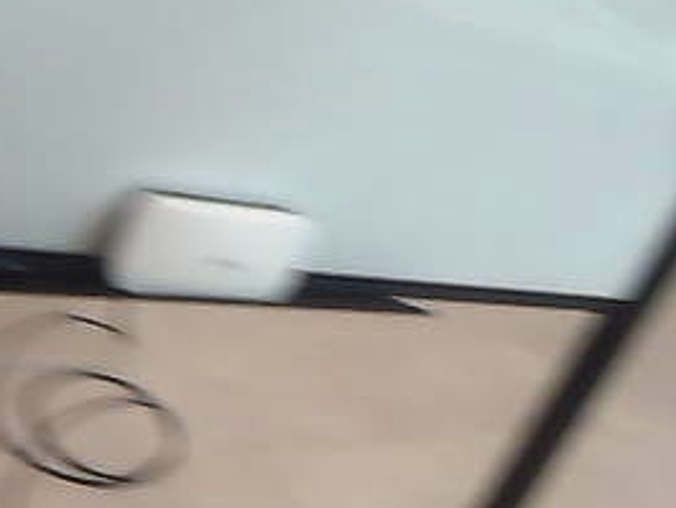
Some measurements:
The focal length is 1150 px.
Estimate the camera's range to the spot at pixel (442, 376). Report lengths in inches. 92.5 in from the camera.
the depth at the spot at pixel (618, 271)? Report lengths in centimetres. 102.0 cm.
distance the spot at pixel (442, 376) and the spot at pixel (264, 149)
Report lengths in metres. I get 1.689 m.
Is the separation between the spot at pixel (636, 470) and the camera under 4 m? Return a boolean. true
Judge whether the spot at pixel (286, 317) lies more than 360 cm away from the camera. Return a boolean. false
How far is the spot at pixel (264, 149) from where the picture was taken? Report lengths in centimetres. The spot at pixel (264, 149) sits about 70.9 cm away.
